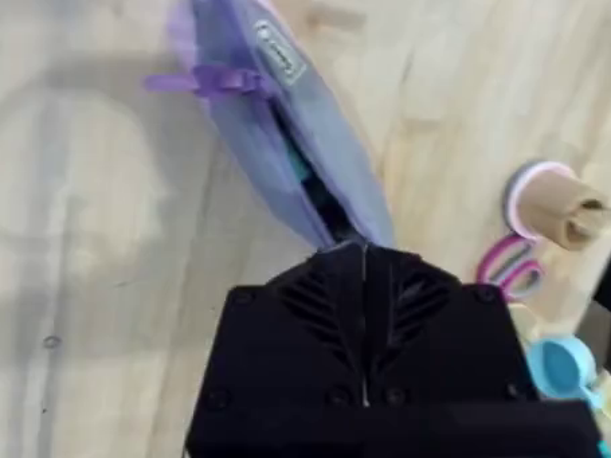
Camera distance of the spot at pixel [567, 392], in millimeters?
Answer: 426
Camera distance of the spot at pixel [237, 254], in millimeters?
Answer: 423
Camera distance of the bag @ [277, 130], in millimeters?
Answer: 292
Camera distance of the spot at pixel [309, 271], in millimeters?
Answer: 163
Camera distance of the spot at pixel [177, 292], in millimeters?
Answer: 424
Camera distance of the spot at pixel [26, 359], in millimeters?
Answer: 417
